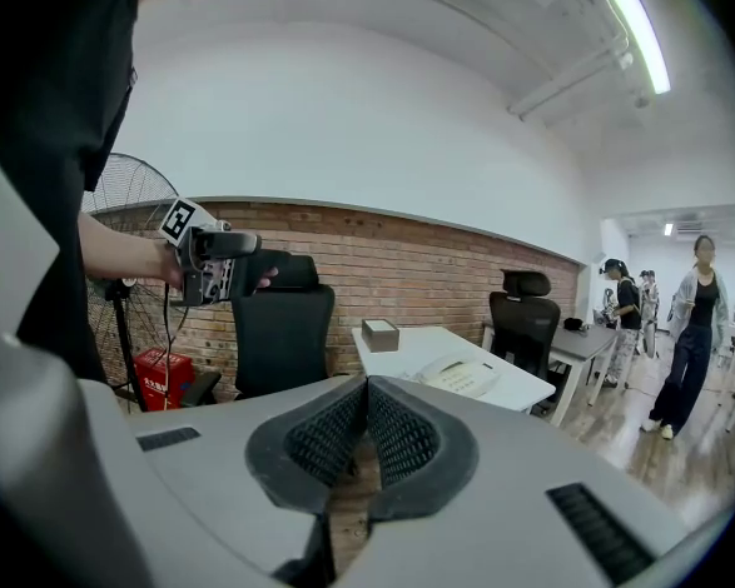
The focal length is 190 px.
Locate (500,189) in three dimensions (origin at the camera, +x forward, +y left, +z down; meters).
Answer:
(1.155, -1.027, -0.793)

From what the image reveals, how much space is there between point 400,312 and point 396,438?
3.765ft

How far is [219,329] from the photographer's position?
0.96m

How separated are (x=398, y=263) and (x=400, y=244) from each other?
4.71 inches

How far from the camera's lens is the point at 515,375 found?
0.58m

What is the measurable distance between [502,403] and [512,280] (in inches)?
32.10

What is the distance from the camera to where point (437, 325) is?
1291 millimetres

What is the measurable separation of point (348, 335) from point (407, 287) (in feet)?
1.58

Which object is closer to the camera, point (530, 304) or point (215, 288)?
point (215, 288)

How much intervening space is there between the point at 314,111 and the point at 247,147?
0.44m

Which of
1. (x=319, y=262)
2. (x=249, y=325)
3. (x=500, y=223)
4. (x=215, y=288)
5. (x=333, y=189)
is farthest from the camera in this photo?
(x=500, y=223)

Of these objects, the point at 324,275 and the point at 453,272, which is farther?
the point at 453,272

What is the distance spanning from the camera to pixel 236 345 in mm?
996

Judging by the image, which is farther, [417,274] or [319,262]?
[417,274]

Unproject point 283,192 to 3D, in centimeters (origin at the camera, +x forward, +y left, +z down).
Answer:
(85.0, 43.5, -52.3)

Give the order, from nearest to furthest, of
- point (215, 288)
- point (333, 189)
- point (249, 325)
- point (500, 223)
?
point (215, 288), point (249, 325), point (333, 189), point (500, 223)

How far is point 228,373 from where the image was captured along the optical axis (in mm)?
1002

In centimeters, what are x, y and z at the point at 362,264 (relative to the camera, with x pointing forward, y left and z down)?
(111.4, 3.0, -17.6)

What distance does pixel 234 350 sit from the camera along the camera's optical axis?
997mm

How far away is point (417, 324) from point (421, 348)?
39.5 centimetres

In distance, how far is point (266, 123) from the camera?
0.75m

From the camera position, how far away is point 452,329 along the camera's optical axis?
1.33 metres

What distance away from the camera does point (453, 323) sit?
1.33 meters
